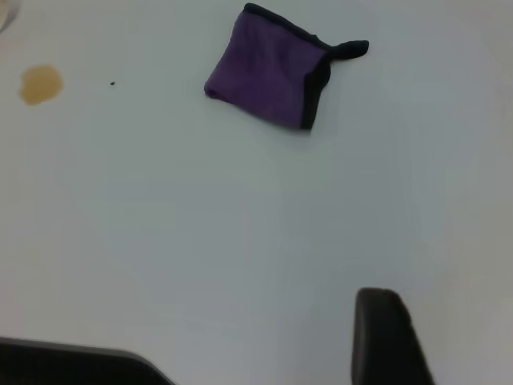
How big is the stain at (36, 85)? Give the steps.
Physical size ~ 4.1 cm
Endpoints: (19, 94), (59, 74)
Size in the image = sqrt((59 - 19)**2 + (94 - 74)**2) = 45 px
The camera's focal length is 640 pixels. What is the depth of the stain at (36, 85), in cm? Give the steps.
Depth = focal length * physical size / size in the image = 640 * 4.1 / 45 = 58.3 cm
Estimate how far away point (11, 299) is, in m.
0.493
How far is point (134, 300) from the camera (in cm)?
49.4
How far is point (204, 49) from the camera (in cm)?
62.0
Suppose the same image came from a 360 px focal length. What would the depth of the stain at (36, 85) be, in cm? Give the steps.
Depth = focal length * physical size / size in the image = 360 * 4.1 / 45 = 32.8 cm
